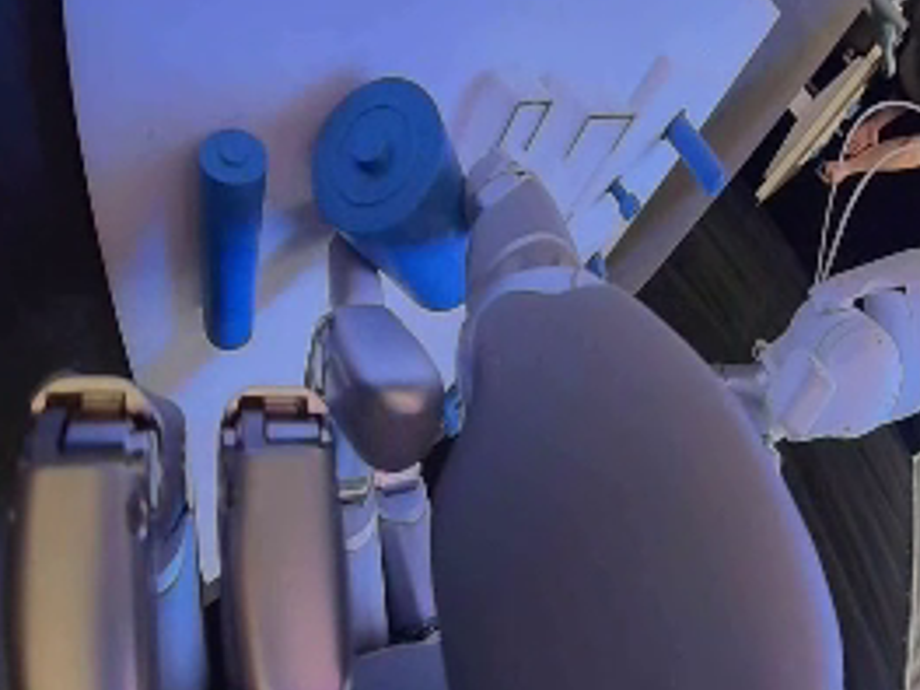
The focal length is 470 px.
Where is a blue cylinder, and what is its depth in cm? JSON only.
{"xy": [229, 162], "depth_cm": 8.5}
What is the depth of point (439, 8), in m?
0.10
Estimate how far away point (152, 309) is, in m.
0.11
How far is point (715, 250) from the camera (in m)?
1.87
